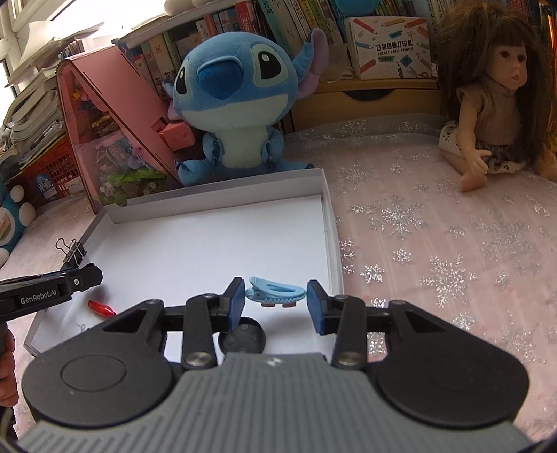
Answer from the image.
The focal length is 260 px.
**Please verify whether the lens is less than 0.09 m from the point at (329, 420).**
yes

**Given the point at (189, 294) and the point at (421, 176), return the one farther from the camera.**
point at (421, 176)

**What distance separates the point at (125, 113) from the camera? In m, please. Round it.**
0.26

**So which is further, the point at (211, 52) or the point at (168, 81)?**
point at (168, 81)

**Check: the point at (304, 217) nearer than 0.6 m to camera?**
yes

